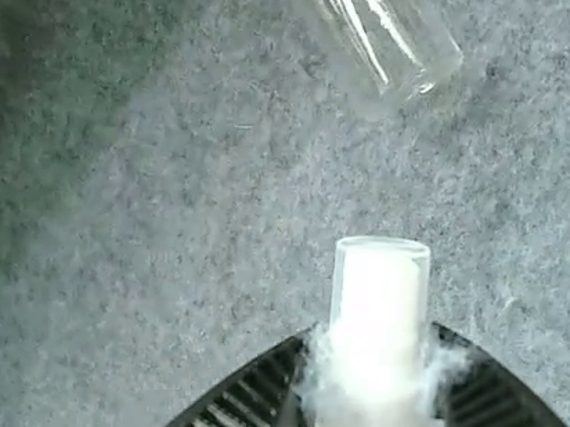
- is the spot at pixel column 242, row 409 nearer to camera compared to the spot at pixel column 233, row 242
- yes
- please estimate depth for the spot at pixel column 451, row 397
A rough figure will do. Answer in a sentence.
- Seen from the camera, the spot at pixel column 451, row 397 lies at a depth of 110 millimeters.
- What is the Euclidean distance between the spot at pixel column 271, row 210 and the spot at pixel column 242, row 409? A rough figure will do. Answer in a sentence.
- The actual distance between the spot at pixel column 271, row 210 and the spot at pixel column 242, row 409 is close to 172 millimeters.
